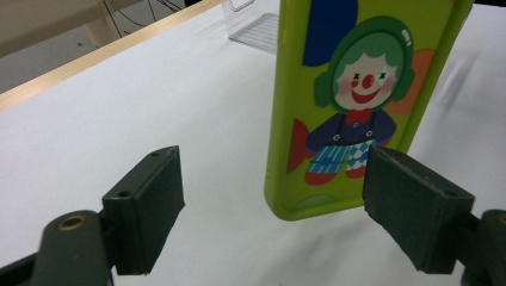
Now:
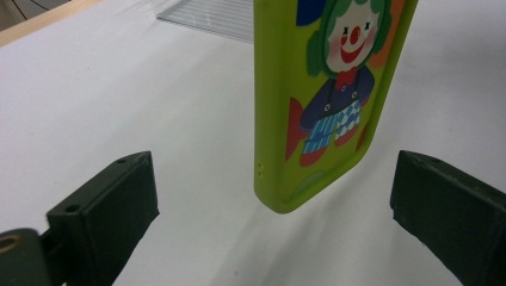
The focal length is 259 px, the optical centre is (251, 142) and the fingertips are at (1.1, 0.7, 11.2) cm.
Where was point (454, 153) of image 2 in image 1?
out of view
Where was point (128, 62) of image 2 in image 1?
[200, 78]
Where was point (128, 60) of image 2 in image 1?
[200, 75]
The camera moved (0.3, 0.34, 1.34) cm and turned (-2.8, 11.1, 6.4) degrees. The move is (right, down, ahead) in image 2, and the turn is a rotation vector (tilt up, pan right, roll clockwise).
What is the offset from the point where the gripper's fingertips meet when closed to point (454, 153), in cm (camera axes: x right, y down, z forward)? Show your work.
Same point in image 1: out of view, so can't triangulate
Depth ~ 19.0 cm
Right of the camera = (x - centre x) * depth / focal length = (454 - 251) * 19.0 / 259 = 14.9 cm
Down from the camera = (y - centre y) * depth / focal length = (153 - 142) * 19.0 / 259 = 0.8 cm
From the fingertips = (right, down, depth) - fingertips = (14.9, 0.8, 19.0) - (1.1, 0.7, 11.2) = (13.8, 0.1, 7.8) cm
Between the fingers? no
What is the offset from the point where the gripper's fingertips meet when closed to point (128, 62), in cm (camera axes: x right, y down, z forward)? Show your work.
Same point in image 1: (200, 78)
Lens distortion: small
Without the rotation = (200, 78) rotated by (2.8, -11.1, -6.4) degrees = (136, 69)
Disparity in x = 136 - 128 = 8 px, too small to triangulate
Depth ~ 27.0 cm
Right of the camera ~ -13.0 cm
Down from the camera ~ -8.4 cm
From the fingertips = (right, down, depth) - fingertips = (-13.0, -8.4, 27.0) - (1.1, 0.7, 11.2) = (-14.1, -9.1, 15.8) cm
Between the fingers? no
